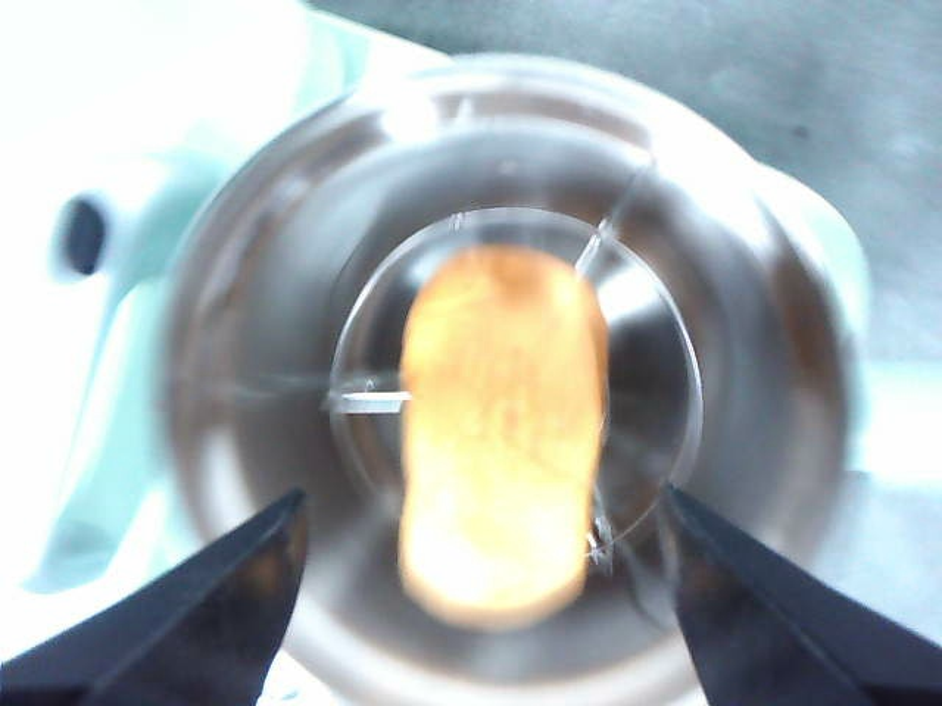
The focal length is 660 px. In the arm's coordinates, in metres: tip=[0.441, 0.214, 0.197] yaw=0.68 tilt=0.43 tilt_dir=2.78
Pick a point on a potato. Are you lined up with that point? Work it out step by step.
Potato: pixel (505, 339)
Spot straight below the gripper: (516, 479)
Gap right in the image ≈ -0.003 m
Gap up in the image ≈ 0.032 m
Image right, in the arm's axes = (cos(yaw), sin(yaw)) = (cos(0.68), sin(0.68)) = (0.778, 0.629)
Image up, in the arm's axes = (-sin(yaw), cos(yaw)) = (-0.629, 0.778)
Move = gap right · image right + gap up · image up = -0.003 · (0.778, 0.629) + 0.032 · (-0.629, 0.778) = (-0.022, 0.023) m
Target = tip + move = (0.441, 0.214) + (-0.022, 0.023) = (0.419, 0.237) m
Distance to move = √((-0.022)² + 0.023²) = 0.032 m
Lined up (within 0.02 m)? 0.032 ≥ 0.02, so no
